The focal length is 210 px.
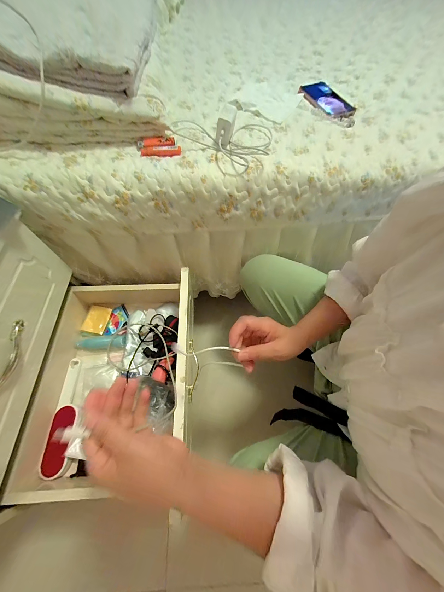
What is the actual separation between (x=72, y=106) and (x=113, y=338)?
0.484 m

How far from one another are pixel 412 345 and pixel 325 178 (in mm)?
385

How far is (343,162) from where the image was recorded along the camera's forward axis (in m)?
0.450

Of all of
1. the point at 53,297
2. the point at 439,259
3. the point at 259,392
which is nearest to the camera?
the point at 439,259

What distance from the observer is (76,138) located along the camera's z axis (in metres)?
0.436

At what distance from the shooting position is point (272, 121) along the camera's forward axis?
0.512 meters

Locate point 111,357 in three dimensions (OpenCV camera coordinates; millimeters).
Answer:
(-287, 159, 543)

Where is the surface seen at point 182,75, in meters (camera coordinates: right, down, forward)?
(-0.116, -0.643, 0.611)

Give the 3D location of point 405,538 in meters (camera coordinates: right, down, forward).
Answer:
(0.150, 0.197, 0.170)

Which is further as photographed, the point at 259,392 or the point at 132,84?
the point at 259,392

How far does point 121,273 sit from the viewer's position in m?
0.569

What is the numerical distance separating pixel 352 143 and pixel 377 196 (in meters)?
0.133

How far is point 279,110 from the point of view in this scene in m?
0.527

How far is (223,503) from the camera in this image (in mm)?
209

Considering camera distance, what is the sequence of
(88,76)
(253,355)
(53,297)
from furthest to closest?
1. (53,297)
2. (88,76)
3. (253,355)

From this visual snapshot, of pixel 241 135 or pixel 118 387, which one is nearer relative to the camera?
pixel 118 387

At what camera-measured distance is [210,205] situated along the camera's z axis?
44.8 centimetres

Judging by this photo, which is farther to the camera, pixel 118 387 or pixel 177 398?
pixel 177 398

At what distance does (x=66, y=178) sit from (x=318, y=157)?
0.508 m

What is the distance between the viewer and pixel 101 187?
1.356 ft

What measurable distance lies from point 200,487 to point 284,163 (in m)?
0.548

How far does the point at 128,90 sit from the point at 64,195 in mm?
233

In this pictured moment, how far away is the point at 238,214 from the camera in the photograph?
46.9 centimetres
